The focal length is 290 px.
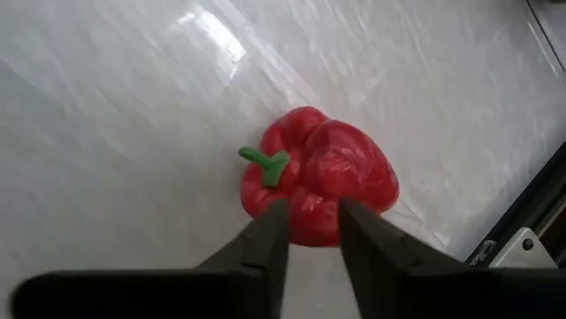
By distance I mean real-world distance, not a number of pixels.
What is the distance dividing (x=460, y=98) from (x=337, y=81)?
0.317 feet

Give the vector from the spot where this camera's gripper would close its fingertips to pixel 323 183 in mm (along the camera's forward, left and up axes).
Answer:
(16, -6, 9)

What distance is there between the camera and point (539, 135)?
0.754 feet

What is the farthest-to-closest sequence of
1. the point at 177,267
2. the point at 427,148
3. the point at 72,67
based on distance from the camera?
the point at 427,148 → the point at 177,267 → the point at 72,67

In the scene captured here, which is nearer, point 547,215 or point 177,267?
point 177,267

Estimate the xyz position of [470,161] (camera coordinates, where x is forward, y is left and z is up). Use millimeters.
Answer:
(218, -141, 0)

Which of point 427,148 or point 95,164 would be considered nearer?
point 95,164

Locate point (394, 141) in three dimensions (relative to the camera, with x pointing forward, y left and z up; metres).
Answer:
(0.200, -0.076, 0.014)

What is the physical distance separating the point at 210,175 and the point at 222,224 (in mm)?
32

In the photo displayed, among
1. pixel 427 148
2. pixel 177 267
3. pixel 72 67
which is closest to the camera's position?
pixel 72 67

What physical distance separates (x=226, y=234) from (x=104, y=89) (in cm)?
10.7

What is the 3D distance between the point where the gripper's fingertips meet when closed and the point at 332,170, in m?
0.02

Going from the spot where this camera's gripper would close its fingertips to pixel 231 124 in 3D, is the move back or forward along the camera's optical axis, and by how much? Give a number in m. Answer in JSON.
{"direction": "forward", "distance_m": 0.063}

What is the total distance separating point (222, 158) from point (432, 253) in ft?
0.43

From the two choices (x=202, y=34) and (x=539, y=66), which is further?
(x=539, y=66)

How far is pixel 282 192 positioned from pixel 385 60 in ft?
0.39

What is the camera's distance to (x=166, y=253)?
174 millimetres

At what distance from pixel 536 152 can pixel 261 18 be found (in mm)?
240

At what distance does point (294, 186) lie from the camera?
132 millimetres

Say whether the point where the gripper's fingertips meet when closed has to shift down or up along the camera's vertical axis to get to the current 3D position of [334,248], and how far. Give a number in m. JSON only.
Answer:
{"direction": "down", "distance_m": 0.041}

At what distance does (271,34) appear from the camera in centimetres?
16.9

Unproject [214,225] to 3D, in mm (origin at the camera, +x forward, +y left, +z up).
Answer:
(178, 44, -39)

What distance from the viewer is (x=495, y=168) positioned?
22.4 cm

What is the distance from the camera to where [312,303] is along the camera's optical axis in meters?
0.20

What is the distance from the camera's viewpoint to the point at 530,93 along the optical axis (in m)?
0.22

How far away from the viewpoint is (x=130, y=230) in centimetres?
16.7

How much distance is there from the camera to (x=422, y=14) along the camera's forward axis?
0.19 m
